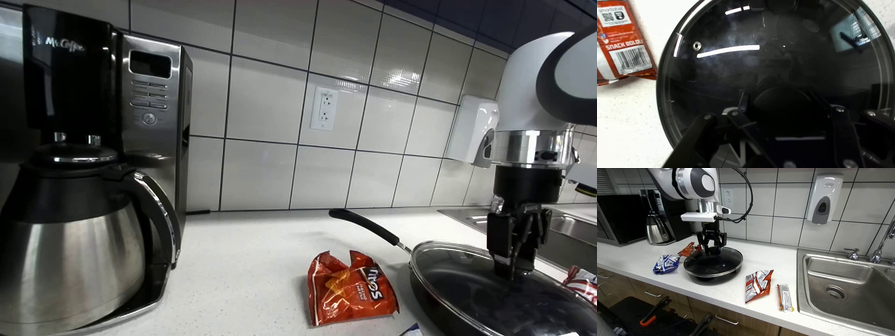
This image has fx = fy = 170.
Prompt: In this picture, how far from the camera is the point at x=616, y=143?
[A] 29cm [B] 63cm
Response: A

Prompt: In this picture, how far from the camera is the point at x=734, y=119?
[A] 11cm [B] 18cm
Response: A

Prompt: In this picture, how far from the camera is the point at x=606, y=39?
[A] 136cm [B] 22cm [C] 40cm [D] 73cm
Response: B

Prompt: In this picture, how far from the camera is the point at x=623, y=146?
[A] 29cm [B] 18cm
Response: A

